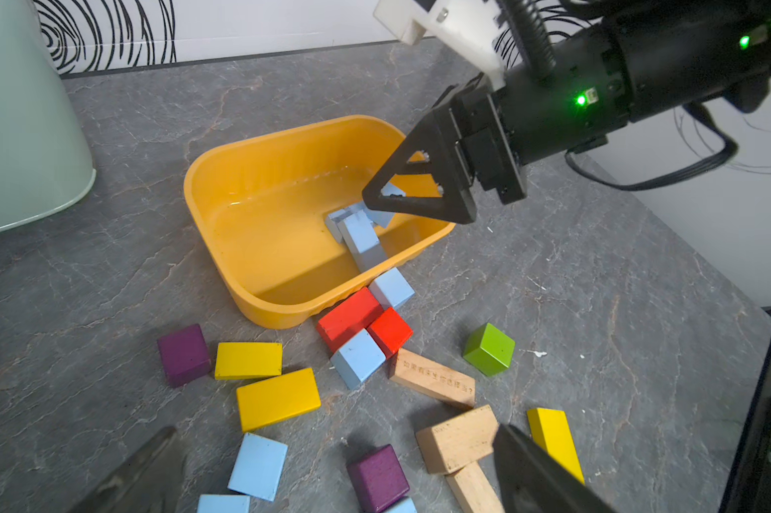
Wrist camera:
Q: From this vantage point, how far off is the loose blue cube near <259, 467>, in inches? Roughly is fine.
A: Estimated at 8 in.
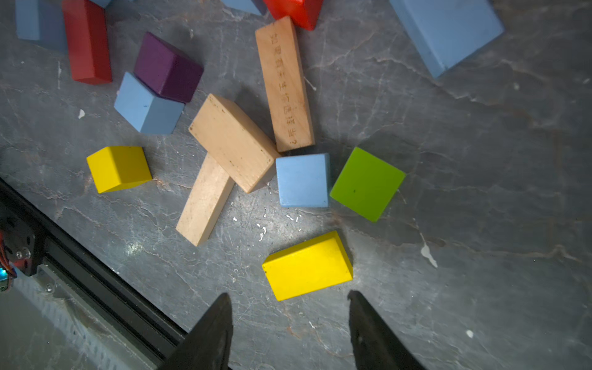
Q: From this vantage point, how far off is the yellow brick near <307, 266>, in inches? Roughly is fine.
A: Estimated at 6 in.
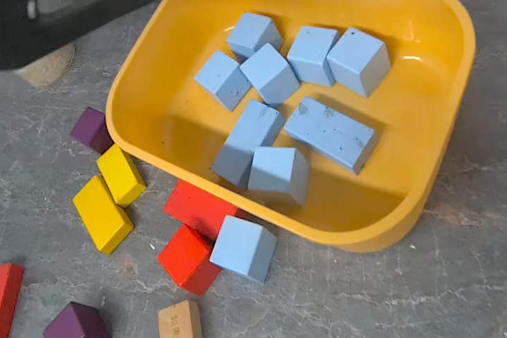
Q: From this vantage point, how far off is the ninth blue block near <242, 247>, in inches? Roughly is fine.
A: Estimated at 12 in.
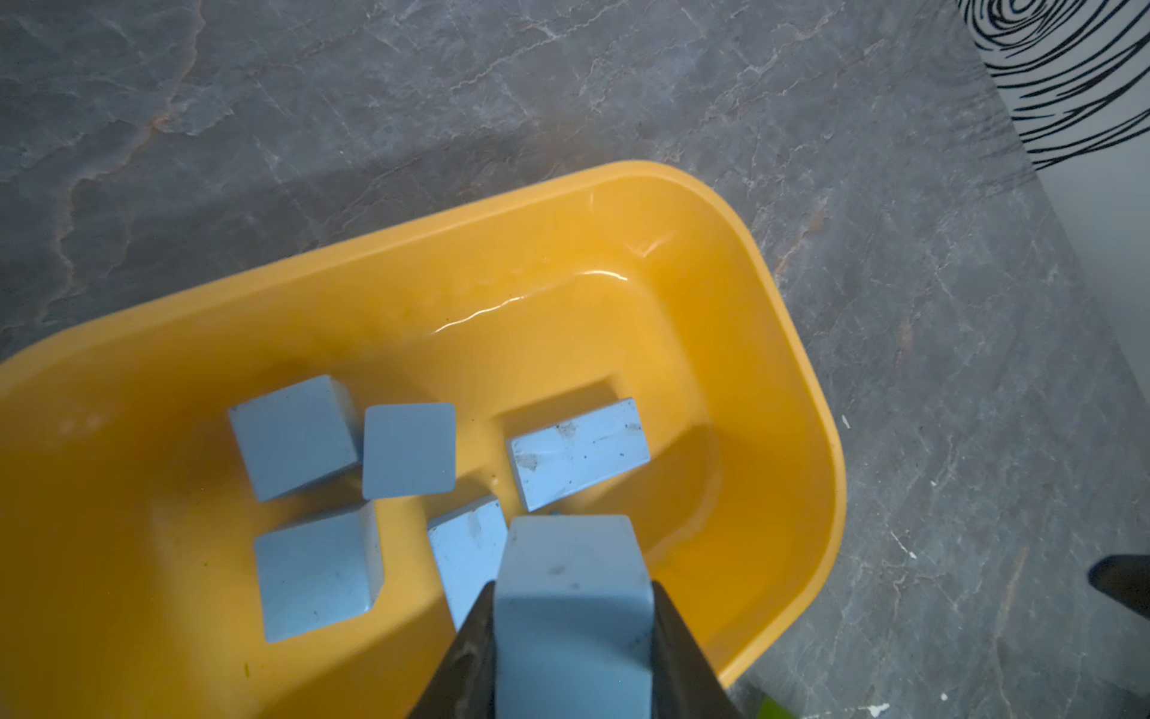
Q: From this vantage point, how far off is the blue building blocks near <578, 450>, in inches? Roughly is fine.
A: Estimated at 7 in.
